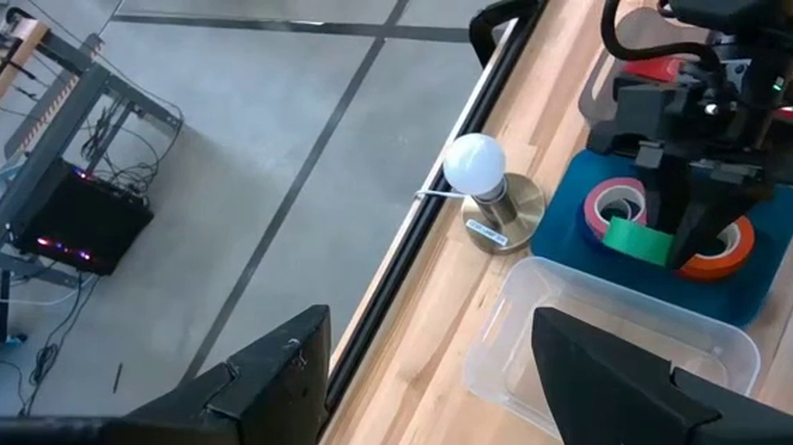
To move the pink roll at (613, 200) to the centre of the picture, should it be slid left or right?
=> Left.
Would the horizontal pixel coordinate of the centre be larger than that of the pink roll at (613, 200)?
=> No.
